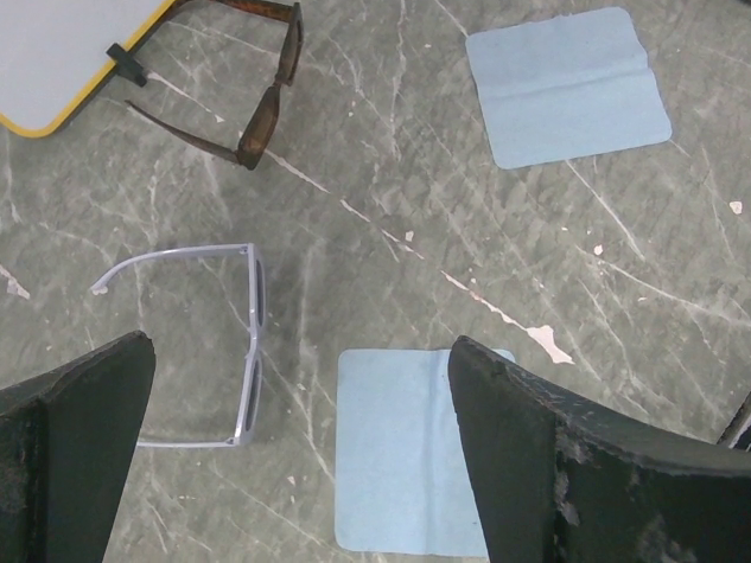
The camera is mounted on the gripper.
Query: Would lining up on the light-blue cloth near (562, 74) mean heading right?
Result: yes
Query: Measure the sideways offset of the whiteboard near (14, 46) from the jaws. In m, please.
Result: 0.247 meters to the left.
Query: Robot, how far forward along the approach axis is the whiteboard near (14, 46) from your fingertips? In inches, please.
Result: Approximately 13.0 inches.
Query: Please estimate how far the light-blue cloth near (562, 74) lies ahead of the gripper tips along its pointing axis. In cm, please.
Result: Approx. 32.6 centimeters.
